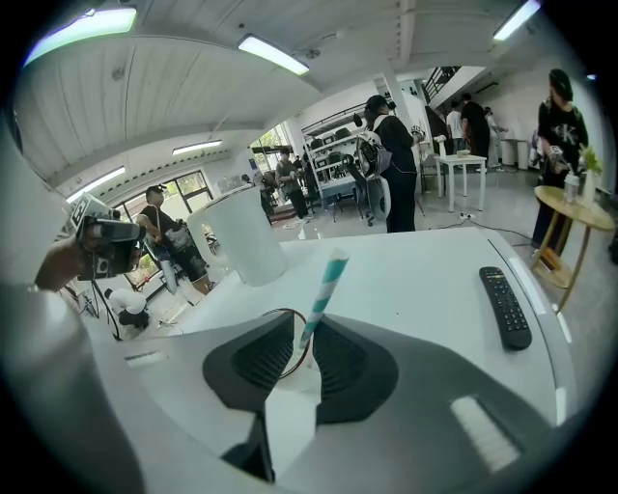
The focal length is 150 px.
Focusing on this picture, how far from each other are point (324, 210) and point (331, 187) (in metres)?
1.037

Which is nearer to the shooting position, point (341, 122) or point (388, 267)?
point (388, 267)

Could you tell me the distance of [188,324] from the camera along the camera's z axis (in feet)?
1.019

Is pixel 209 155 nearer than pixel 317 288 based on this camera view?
No

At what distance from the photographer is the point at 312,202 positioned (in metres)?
3.605

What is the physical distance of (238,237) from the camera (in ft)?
1.054

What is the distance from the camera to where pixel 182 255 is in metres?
1.375

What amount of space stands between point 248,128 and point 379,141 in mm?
3649

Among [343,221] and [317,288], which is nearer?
[317,288]

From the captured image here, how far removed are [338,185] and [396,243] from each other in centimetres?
214.8

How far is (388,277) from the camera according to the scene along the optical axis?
0.848ft

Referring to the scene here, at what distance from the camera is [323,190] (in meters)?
2.375

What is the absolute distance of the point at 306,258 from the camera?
42.3cm

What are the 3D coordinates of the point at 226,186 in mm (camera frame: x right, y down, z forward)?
(-2713, -1971, 4464)

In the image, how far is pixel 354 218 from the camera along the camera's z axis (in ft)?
8.067

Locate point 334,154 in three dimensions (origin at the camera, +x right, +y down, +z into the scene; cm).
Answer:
(58.9, -184.8, 272.1)

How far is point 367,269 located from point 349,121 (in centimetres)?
329.3

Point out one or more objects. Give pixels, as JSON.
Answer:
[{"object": "clear cup", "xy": [281, 311]}, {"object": "teal-and-white striped straw", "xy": [326, 280]}]
